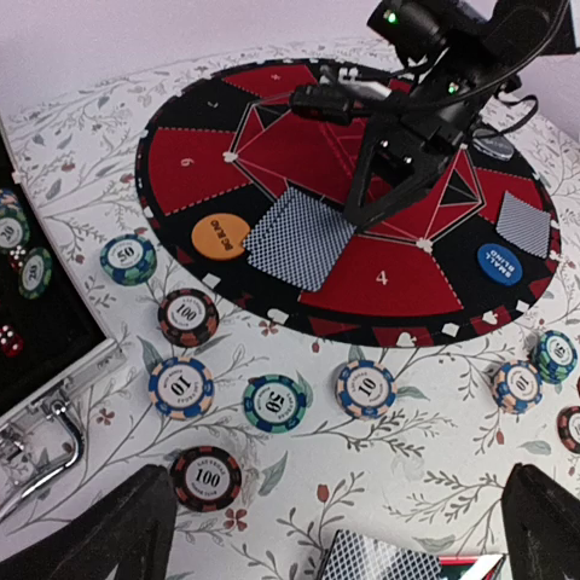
Prompt: Dragging the mouse pointer from the orange button @ [219, 235] to the blue button @ [499, 262] in this image, which way would it move, left or right?
Response: Right.

Prompt: In a left-to-right mirrored copy of this picture, which half holds the blue button @ [499, 262]: right or left?
Response: Left.

